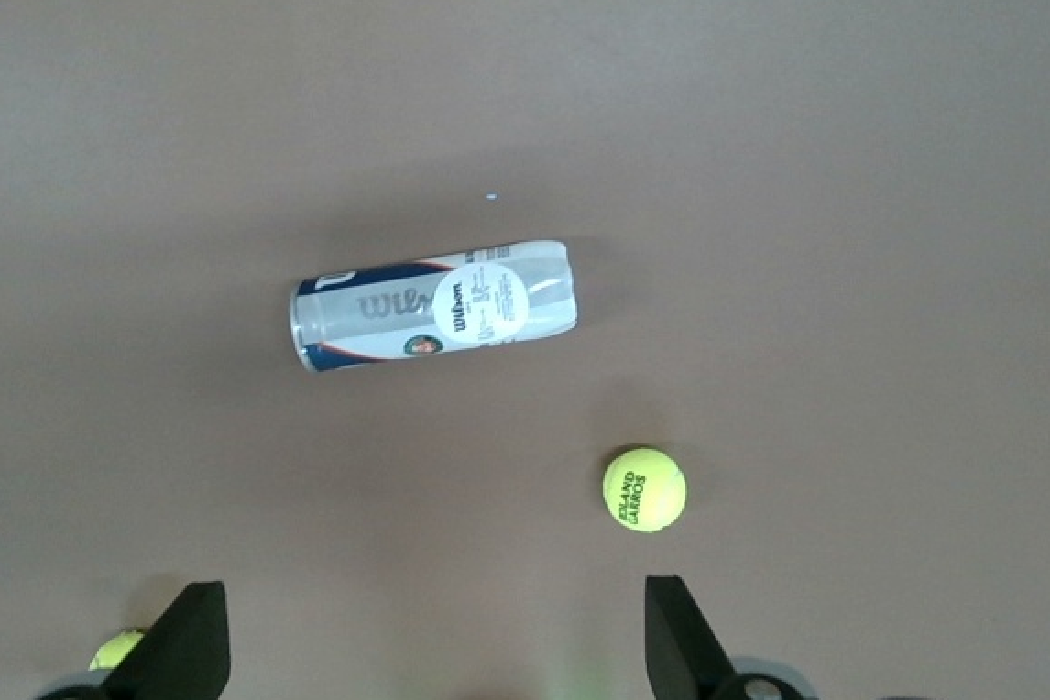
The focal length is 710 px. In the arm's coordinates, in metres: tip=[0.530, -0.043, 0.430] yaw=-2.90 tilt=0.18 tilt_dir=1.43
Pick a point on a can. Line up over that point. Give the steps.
Can: pixel (473, 299)
Where the gripper would land: (496, 273)
Offset right in the picture ≈ -0.017 m
Offset up in the picture ≈ -0.018 m
Picture right, in the arm's axes = (cos(yaw), sin(yaw)) = (cos(-2.90), sin(-2.90)) = (-0.971, -0.239)
Picture up, in the arm's axes = (-sin(yaw), cos(yaw)) = (0.239, -0.971)
Move = offset right * picture right + offset up * picture up = -0.017 * (-0.971, -0.239) + (-0.018) * (0.239, -0.971) = (0.012, 0.022) m
New position = tip + move = (0.530, -0.043) + (0.012, 0.022) = (0.542, -0.021) m
Length of the move = sqrt(0.012^2 + 0.022^2) = 0.025 m
Lined up before moving (within 0.02 m)? 0.025 >= 0.02, so no
